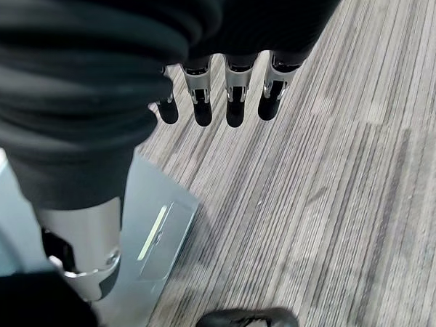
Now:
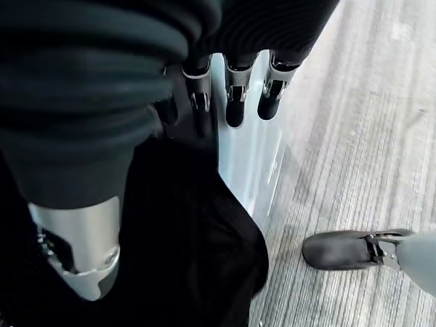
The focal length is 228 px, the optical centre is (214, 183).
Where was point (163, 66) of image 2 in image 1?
on the gripper
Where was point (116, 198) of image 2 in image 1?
on the gripper
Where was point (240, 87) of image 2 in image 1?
on the gripper
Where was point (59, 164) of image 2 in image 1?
on the gripper
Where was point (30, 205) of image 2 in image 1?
on the gripper
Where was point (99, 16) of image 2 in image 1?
on the gripper
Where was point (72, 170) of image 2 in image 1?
on the gripper
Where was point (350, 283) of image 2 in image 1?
out of view
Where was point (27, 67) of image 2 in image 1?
on the gripper
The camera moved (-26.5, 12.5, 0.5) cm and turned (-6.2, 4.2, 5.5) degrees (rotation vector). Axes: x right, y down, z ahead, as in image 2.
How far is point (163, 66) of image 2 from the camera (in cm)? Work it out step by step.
Same point in image 1: it moves with the camera, so can't triangulate
Depth by eye: about 5.0 cm
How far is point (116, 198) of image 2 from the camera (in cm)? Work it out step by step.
Same point in image 1: it moves with the camera, so can't triangulate
Depth by eye: about 5.7 cm
